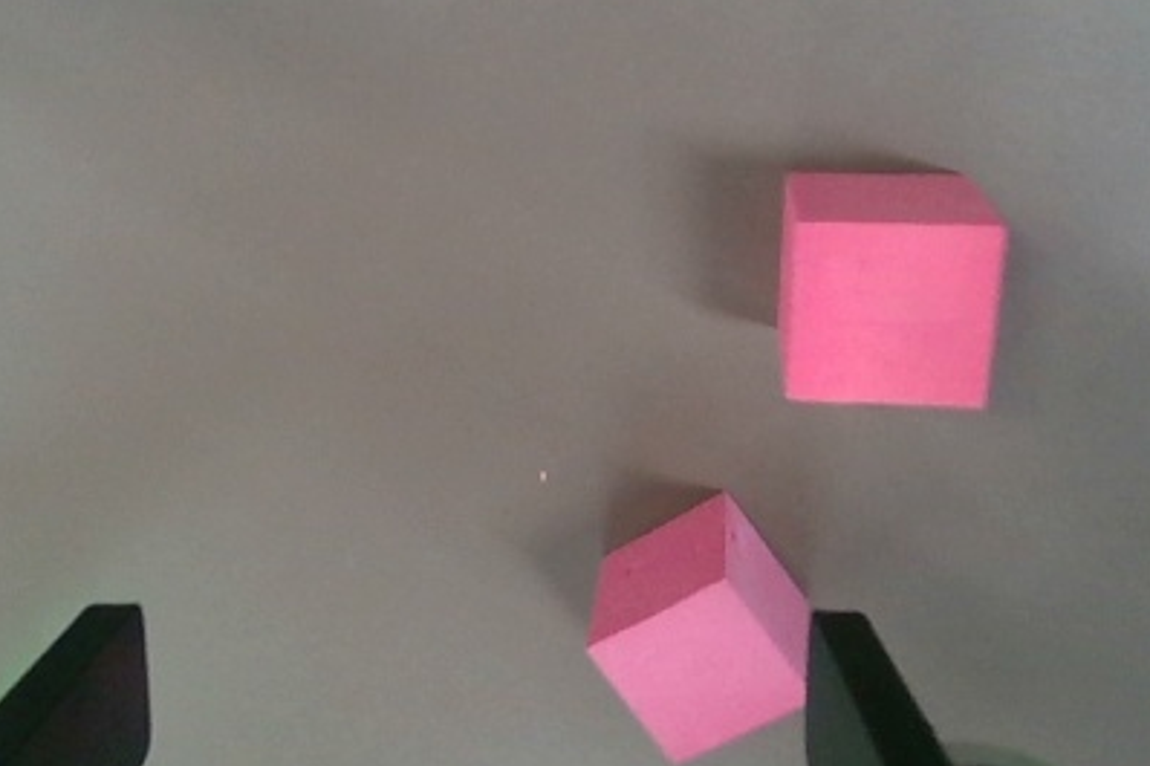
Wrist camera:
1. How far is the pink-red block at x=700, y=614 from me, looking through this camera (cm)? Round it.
Roughly 39 centimetres from the viewpoint.
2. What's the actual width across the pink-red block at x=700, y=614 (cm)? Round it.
Something like 8 centimetres.
